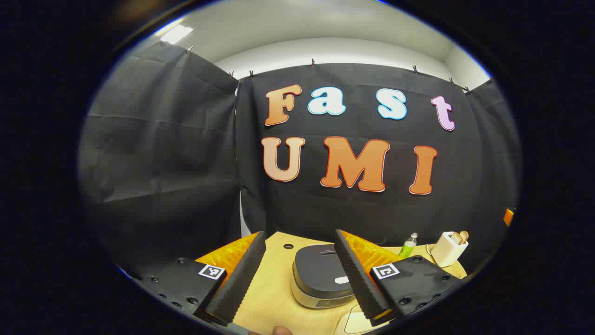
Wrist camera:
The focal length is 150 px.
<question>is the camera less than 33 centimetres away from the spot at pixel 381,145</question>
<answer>Nope</answer>
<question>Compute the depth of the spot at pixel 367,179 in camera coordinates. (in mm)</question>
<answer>Close to 729 millimetres.</answer>
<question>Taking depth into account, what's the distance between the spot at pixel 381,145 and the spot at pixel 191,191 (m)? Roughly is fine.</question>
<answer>Straight line: 1.09 metres.</answer>
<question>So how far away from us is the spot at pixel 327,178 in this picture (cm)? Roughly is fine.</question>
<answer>Looks like 81 centimetres.</answer>
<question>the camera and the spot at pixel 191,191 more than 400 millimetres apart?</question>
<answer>Yep</answer>
